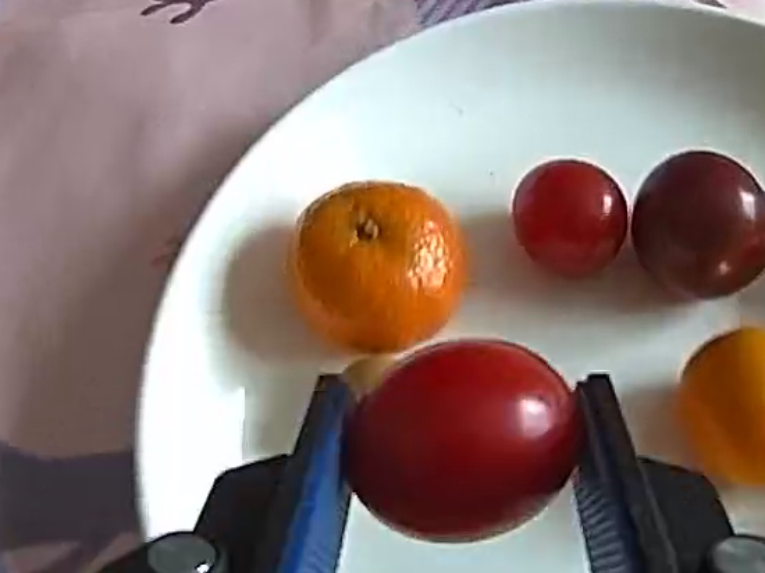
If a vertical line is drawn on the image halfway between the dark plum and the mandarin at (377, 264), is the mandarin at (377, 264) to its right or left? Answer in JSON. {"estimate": "left"}
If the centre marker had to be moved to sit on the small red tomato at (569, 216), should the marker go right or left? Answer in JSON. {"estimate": "right"}
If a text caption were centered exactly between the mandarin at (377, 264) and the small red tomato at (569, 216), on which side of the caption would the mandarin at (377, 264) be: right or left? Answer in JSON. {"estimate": "left"}
